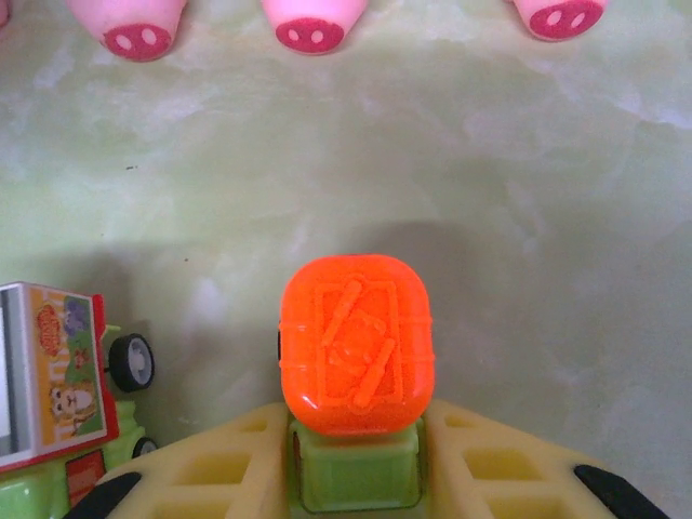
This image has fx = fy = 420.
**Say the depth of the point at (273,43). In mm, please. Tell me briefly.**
About 121 mm.

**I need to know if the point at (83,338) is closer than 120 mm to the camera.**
yes

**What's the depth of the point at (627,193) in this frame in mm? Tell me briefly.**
109 mm.

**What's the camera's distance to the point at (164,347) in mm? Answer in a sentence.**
It's 102 mm away.

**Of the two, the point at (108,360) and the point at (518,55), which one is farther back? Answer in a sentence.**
The point at (518,55), it's more distant.

